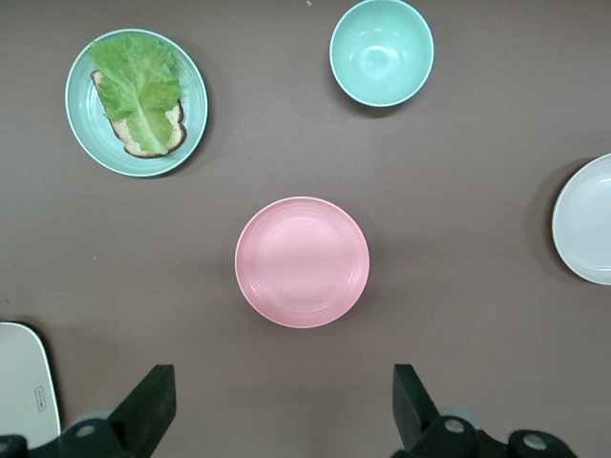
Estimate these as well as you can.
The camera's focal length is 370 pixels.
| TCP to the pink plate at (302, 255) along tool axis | 402mm |
